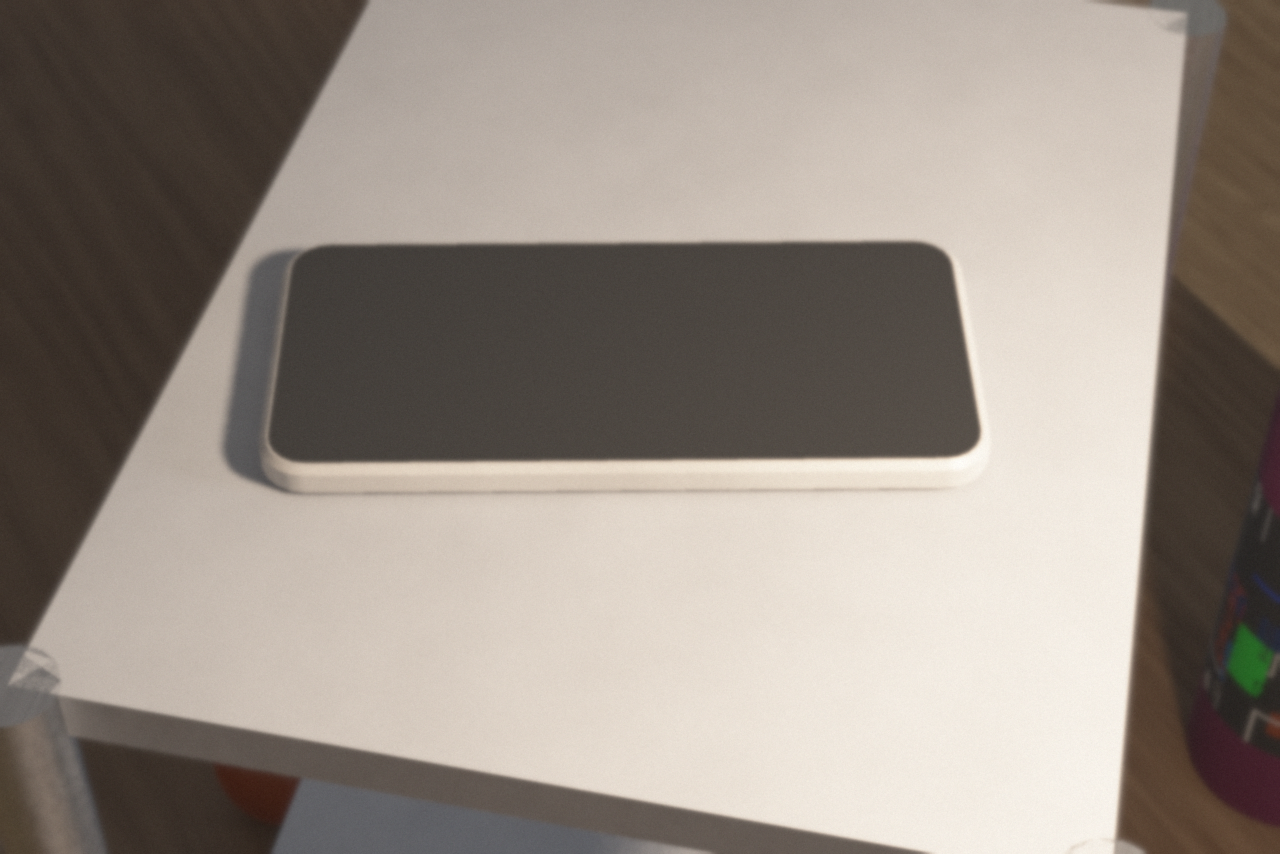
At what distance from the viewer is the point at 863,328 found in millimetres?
507

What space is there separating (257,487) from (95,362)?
61.8 centimetres

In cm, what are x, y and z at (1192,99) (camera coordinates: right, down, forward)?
(14.5, -8.6, 61.5)

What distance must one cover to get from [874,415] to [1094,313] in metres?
0.068

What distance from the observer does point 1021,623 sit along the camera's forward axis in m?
0.458

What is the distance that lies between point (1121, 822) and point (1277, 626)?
113mm

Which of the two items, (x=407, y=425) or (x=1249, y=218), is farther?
(x=1249, y=218)

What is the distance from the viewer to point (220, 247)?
3.721ft

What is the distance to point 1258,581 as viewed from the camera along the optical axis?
826 millimetres

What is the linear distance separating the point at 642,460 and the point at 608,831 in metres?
0.081

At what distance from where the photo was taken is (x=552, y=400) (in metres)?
0.490

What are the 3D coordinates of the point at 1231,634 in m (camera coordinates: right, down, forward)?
(0.217, 0.076, 0.856)

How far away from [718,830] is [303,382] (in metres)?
0.136

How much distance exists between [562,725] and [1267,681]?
18.67 inches

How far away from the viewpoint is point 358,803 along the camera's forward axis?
65.5cm

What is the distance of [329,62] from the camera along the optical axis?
1.243 m

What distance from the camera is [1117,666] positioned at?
45.0 cm

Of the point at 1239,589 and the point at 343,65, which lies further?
the point at 1239,589

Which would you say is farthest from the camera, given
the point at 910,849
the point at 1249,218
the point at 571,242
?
the point at 1249,218

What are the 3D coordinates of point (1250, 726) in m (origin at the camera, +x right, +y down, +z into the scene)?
(0.226, 0.111, 0.865)

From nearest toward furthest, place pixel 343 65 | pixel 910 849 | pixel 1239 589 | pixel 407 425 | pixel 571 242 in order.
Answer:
pixel 910 849, pixel 407 425, pixel 571 242, pixel 343 65, pixel 1239 589

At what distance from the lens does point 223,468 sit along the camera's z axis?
0.487 meters
